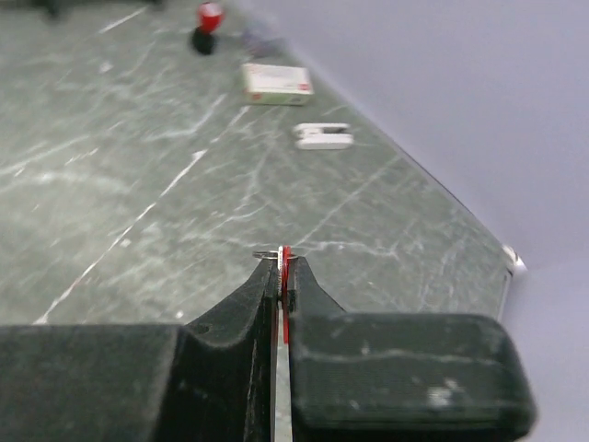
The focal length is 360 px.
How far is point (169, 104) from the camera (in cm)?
53.7
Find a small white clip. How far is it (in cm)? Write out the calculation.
Location: (316, 135)
Edges: (323, 123), (323, 149)
Span in the image = 149 - 123 = 26 px
Actual span ≈ 4.3 cm
Distance from the camera = focal length · actual span / span in the image = 360 · 4.3 / 26 = 59.5 cm
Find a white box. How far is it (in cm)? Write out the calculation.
Location: (271, 85)
Edges: (277, 65), (277, 104)
Span in the image = 104 - 65 = 39 px
Actual span ≈ 6.3 cm
Distance from the camera = focal length · actual span / span in the image = 360 · 6.3 / 39 = 58.2 cm
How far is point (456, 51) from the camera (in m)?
0.549
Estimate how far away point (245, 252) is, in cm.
51.4
